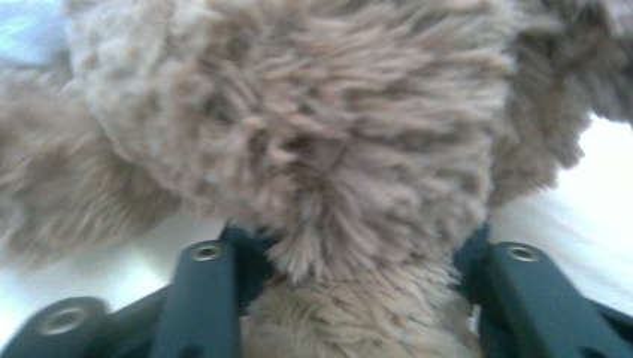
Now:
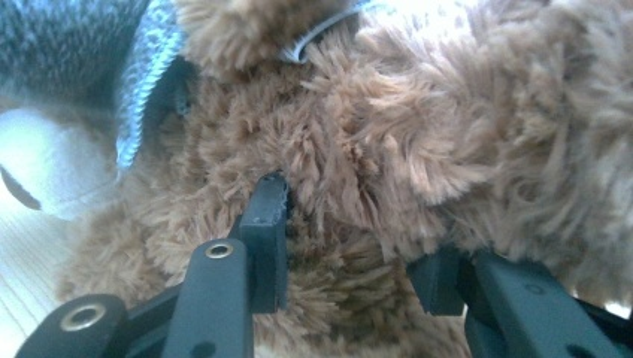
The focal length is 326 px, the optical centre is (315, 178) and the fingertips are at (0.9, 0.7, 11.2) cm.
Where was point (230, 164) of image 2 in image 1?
[378, 11]
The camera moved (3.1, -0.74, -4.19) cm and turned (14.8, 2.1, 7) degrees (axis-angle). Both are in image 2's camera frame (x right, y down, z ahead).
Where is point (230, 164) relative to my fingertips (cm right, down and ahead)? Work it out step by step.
Match in image 1: (378, 11)
Lens distortion: small
Without the rotation = (378, 11) rotated by (-14.8, -2.1, -7) degrees = (347, 102)
Parallax in x = 347 - 230 = 117 px
Pixels from centre = 347 - 315 = 32 px
Depth = (focal length × move right - pixels from centre × move ahead) / parallax = (326 × 3.1 - 32 × (-4.19)) / 117 = (1010.6 - (-134.08)) / 117 = 1144.68 / 117 = 9.8 cm
Right of the camera = (x - centre x) × depth / focal length = (230 - 315) × 9.8 / 326 = -2.6 cm
Down from the camera = (y - centre y) × depth / focal length = (164 - 178) × 9.8 / 326 = -0.4 cm
From the fingertips = (right, down, depth) - fingertips = (-2.6, -0.4, 9.8) - (0.9, 0.7, 11.2) = (-3.5, -1.1, -1.4) cm
Would closing now pinch that exact spot? maybe
